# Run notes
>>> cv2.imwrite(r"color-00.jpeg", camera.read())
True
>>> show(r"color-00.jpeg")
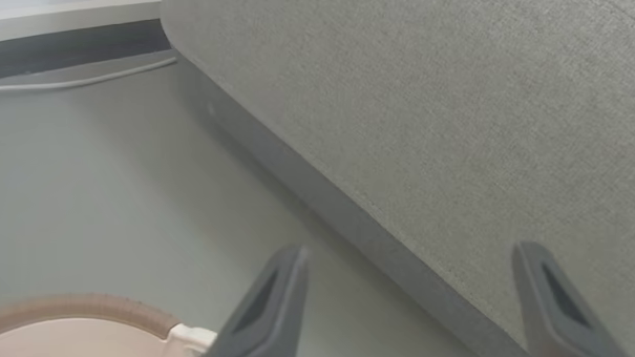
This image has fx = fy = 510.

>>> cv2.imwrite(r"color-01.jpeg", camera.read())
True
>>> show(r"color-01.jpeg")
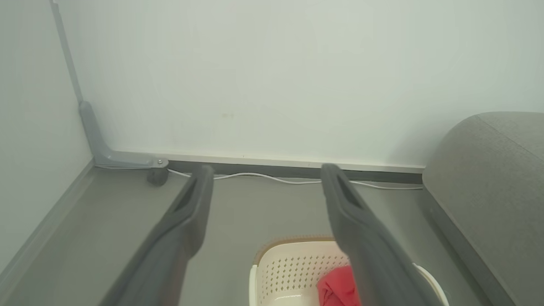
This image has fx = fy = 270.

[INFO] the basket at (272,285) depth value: 21.3 in
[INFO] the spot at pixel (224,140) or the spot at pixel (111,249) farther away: the spot at pixel (224,140)
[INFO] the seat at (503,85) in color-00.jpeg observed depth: 12.0 in
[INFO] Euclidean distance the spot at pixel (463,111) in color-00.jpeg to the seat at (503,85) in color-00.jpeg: 1.3 in
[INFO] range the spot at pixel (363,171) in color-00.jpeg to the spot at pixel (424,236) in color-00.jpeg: 2.8 in
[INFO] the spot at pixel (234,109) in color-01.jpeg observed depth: 30.3 in
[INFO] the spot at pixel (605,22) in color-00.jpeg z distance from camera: 10.7 in
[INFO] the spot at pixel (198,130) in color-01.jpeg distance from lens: 31.6 in
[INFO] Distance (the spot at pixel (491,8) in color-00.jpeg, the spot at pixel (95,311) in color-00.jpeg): 10.6 in
